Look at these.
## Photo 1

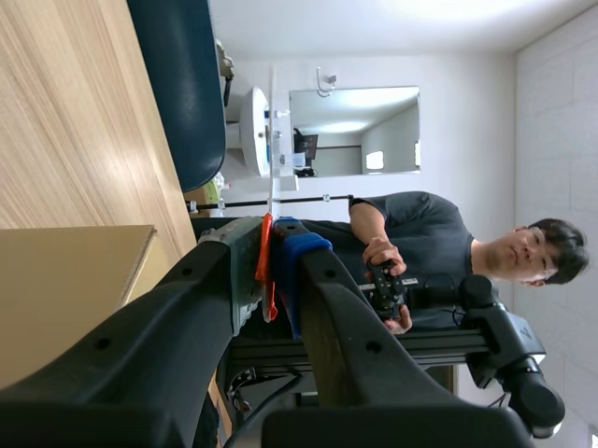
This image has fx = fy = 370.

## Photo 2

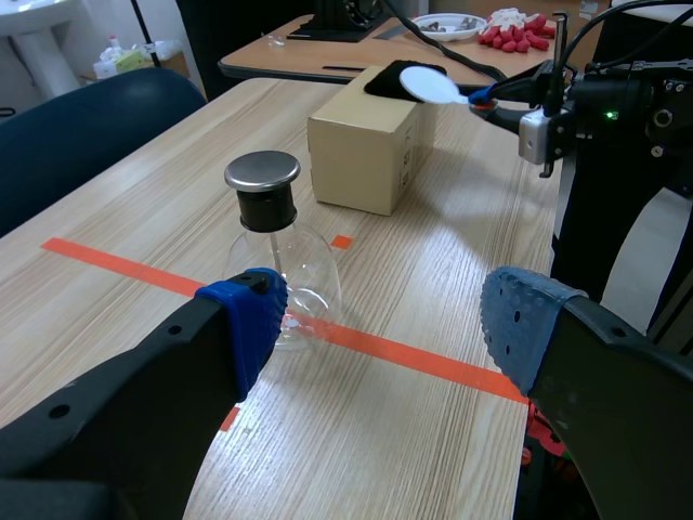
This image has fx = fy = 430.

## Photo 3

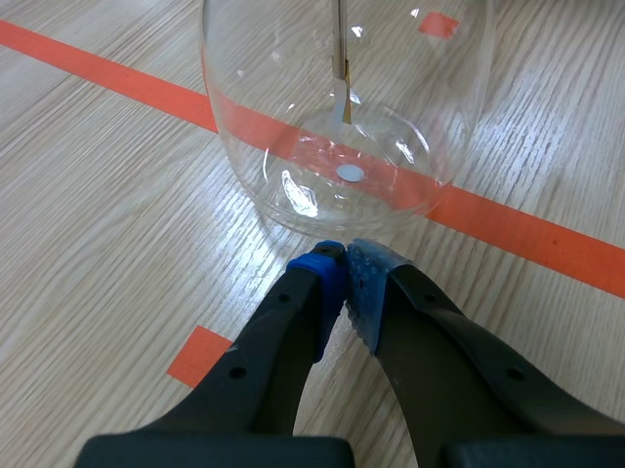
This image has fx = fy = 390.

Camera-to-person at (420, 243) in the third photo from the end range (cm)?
Around 106 cm.
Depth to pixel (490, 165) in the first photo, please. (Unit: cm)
Around 264 cm.
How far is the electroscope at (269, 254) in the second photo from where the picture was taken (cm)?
Around 31 cm.
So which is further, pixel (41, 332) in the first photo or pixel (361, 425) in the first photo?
Pixel (41, 332) in the first photo.
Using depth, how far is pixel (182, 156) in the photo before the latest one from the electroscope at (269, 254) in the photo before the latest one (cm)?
Around 39 cm.
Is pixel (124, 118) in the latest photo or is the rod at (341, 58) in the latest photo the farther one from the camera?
Pixel (124, 118) in the latest photo.
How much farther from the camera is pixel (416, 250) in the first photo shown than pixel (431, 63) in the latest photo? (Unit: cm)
86 cm.
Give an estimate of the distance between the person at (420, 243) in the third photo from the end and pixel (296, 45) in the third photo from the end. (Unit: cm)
Around 182 cm.
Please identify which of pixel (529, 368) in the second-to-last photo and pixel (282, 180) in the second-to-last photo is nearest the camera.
Pixel (529, 368) in the second-to-last photo.
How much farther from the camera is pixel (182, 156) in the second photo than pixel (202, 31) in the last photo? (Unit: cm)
37 cm.
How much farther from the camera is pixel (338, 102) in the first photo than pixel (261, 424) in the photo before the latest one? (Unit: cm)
236 cm.
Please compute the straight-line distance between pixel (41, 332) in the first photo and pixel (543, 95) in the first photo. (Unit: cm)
Around 284 cm.
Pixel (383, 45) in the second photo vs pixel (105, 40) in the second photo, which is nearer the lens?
Pixel (383, 45) in the second photo.
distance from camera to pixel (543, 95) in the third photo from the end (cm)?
Around 231 cm.
